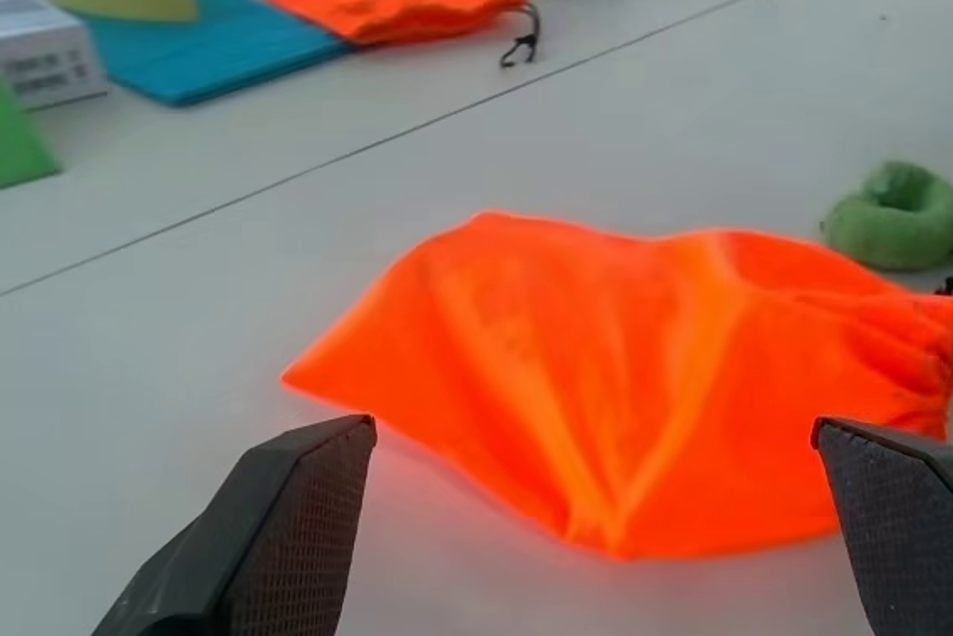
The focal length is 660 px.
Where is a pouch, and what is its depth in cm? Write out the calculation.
Location: (671, 375)
Endpoints: (290, 366), (949, 414)
Apparent size = sqrt((949 - 290)^2 + (414 - 366)^2) = 661 px
Real size: about 18.8 cm
Depth = focal length * real size / apparent size = 660 * 18.8 / 661 = 18.8 cm
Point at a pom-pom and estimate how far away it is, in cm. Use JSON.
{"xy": [893, 215], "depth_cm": 27.0}
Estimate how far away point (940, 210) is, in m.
0.274
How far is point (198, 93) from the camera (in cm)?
35.5
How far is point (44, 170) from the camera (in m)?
0.299
